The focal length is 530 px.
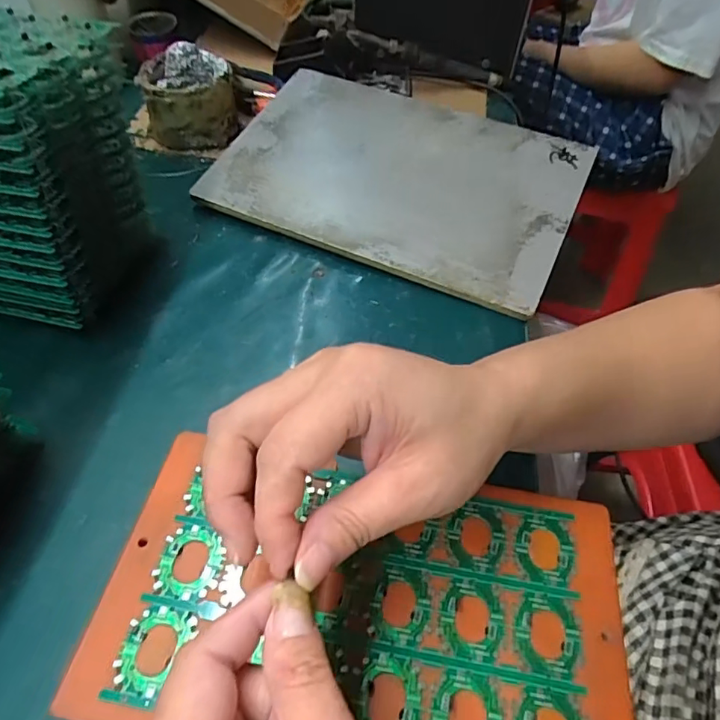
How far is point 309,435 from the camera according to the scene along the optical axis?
0.584 feet

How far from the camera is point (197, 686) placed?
0.153 metres

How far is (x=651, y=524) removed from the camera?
0.387 meters

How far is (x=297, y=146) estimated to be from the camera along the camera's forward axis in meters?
0.473

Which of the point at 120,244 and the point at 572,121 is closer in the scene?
the point at 120,244

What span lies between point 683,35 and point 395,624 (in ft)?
3.009

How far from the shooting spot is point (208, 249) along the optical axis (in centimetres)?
42.9

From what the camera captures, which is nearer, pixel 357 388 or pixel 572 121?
pixel 357 388

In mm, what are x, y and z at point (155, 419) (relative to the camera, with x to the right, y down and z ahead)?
(-127, 37, 328)

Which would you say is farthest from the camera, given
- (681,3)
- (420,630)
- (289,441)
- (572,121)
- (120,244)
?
(572,121)

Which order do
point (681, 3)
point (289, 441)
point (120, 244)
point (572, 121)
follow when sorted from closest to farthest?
point (289, 441) < point (120, 244) < point (681, 3) < point (572, 121)

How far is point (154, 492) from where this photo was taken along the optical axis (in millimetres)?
281

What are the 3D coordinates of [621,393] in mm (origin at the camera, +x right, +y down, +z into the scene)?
(130, 17, 263)

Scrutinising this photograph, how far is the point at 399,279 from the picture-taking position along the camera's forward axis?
410 mm

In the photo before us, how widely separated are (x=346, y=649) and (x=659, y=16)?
967 millimetres

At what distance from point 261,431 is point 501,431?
97 millimetres

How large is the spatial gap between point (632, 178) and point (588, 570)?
0.914 meters

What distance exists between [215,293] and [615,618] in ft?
1.060

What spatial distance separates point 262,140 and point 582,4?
1.499 m

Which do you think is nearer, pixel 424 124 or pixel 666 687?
pixel 666 687

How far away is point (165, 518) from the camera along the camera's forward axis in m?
0.272

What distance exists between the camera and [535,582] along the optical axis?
0.836 feet

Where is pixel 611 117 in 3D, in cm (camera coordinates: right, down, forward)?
(43.5, -42.0, 91.4)
